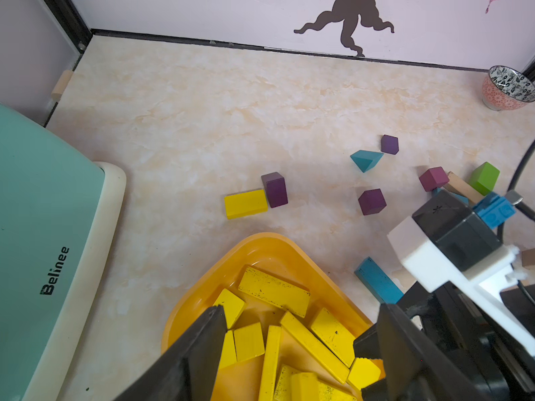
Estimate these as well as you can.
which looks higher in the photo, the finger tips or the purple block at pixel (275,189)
The purple block at pixel (275,189).
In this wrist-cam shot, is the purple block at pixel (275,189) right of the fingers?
No.
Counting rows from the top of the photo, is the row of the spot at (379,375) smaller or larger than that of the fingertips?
Larger.
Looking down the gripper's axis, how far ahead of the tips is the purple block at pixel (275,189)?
0.247 m.
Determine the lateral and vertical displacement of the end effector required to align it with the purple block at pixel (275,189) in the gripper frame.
Left 0.037 m / down 0.065 m.
